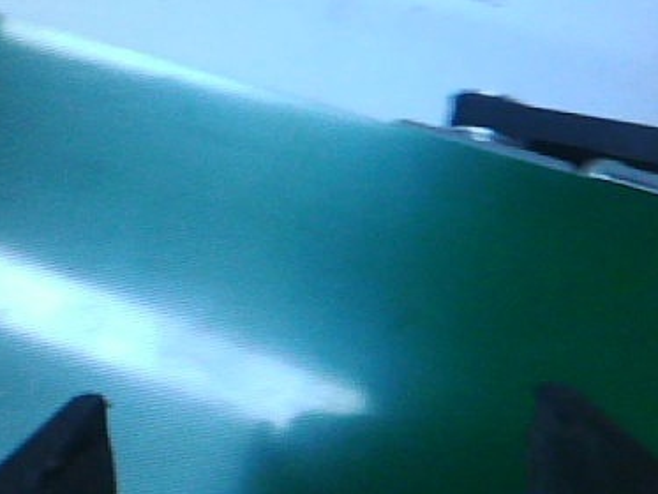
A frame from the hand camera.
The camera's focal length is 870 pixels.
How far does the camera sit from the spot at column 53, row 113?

23.2cm.

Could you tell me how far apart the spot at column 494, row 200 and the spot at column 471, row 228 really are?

1.0cm.

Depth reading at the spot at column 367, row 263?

22.1cm.

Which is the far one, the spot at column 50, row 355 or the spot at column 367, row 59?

The spot at column 367, row 59.

